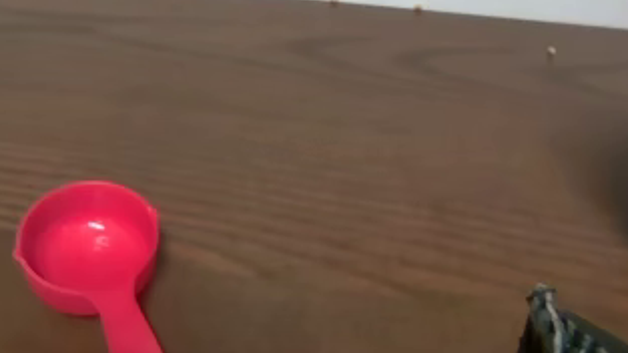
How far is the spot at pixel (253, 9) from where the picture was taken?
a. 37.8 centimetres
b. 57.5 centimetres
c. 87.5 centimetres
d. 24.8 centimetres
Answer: b. 57.5 centimetres
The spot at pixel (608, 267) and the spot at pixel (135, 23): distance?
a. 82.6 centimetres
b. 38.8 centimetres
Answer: b. 38.8 centimetres
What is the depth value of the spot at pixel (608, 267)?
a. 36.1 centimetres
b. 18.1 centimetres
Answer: a. 36.1 centimetres
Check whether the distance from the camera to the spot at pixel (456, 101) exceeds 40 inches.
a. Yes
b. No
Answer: b. No
